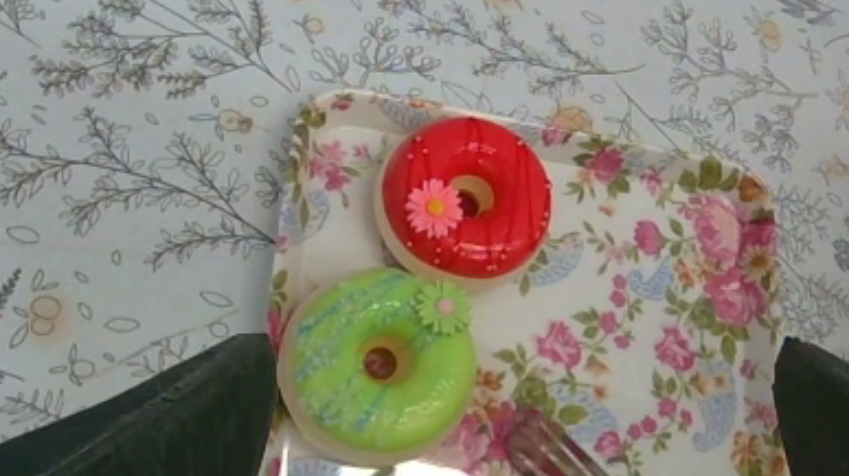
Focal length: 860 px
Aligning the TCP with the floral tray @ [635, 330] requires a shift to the right.
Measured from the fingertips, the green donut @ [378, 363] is 0.15 m away.
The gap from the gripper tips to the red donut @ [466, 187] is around 0.18 m.
